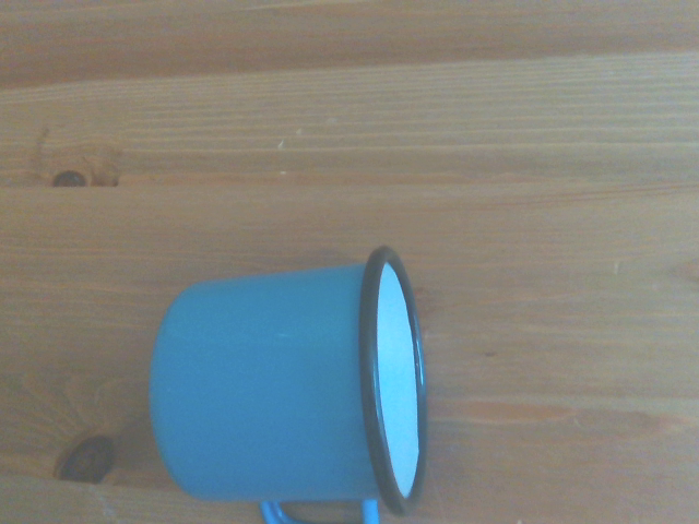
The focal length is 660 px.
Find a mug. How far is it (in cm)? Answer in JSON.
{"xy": [273, 388], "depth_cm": 20.6}
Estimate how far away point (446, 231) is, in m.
0.287
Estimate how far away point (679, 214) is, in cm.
27.1
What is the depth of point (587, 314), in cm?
26.9
